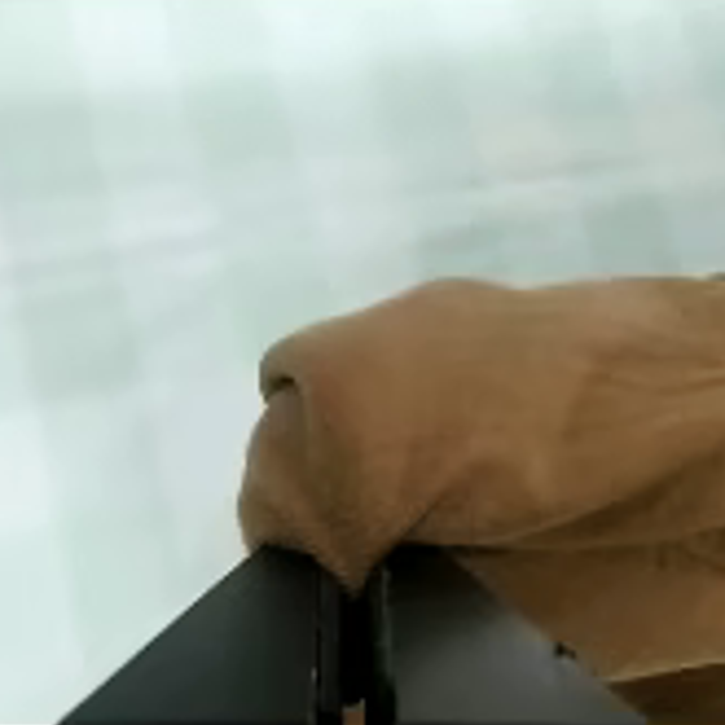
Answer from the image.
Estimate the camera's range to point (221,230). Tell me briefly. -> Maybe 40.9 cm.
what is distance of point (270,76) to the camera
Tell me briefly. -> I'd estimate 43.0 cm.
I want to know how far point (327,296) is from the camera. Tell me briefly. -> About 41.3 cm from the camera.
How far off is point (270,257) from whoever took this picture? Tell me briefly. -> Maybe 41.1 cm.
